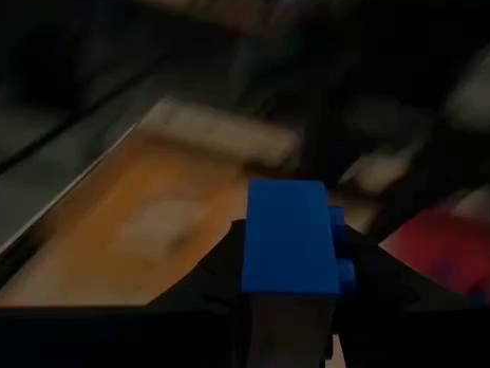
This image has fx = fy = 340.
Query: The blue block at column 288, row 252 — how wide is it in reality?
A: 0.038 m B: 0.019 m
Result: B
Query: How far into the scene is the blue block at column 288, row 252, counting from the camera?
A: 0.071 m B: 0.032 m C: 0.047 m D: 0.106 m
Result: A
